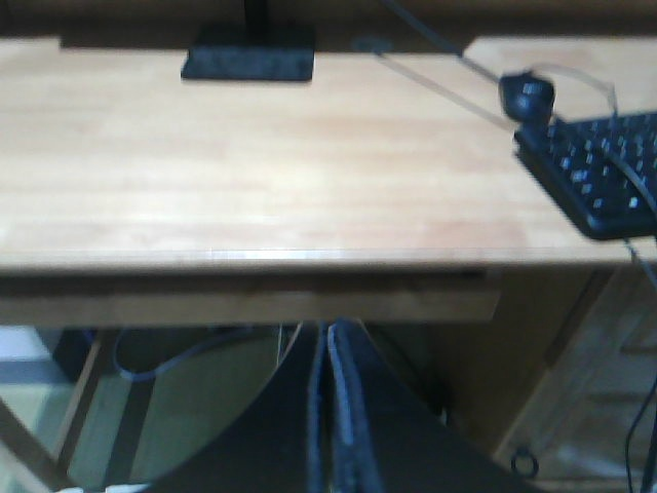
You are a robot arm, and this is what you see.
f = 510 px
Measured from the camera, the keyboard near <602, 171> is 49 centimeters away.
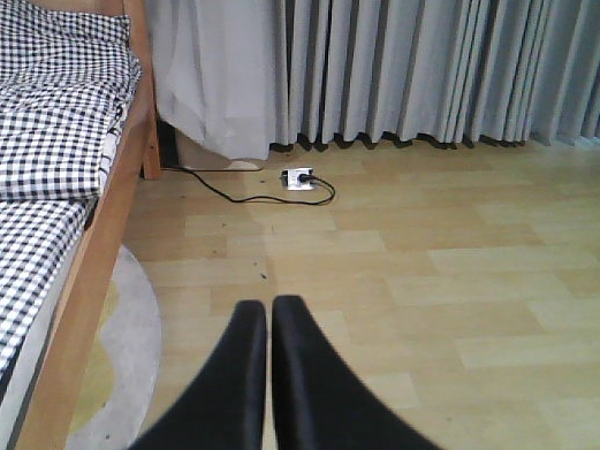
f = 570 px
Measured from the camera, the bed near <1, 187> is 98 centimeters away.
